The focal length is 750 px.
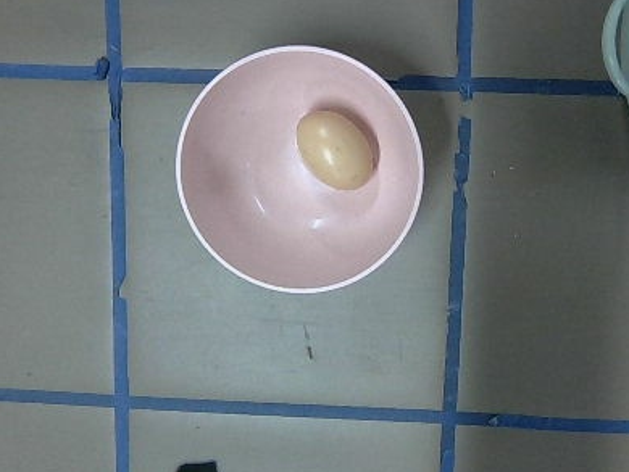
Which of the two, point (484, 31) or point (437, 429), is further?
point (437, 429)

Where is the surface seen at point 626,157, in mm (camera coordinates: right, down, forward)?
(208, -53, 480)

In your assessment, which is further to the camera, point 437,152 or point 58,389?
point 58,389

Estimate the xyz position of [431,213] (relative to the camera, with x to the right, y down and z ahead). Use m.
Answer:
(0.080, -0.015, 0.505)

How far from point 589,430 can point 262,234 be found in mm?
269

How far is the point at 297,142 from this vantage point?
0.494 meters

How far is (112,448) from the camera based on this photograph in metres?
0.570

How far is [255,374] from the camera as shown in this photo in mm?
544

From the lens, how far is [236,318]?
0.538 meters

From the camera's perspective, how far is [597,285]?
0.499 m

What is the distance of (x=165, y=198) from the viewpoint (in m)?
0.530

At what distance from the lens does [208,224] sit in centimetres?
47.3

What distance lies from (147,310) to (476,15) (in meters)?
0.306

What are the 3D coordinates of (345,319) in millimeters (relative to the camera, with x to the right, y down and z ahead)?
(22, 59, 528)

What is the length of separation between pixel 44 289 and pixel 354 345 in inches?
8.82

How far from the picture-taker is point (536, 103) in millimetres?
482

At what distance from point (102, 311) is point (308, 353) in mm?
150

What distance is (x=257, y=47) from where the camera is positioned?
501mm

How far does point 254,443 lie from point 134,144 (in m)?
0.231

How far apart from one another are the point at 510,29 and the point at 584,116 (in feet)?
0.249
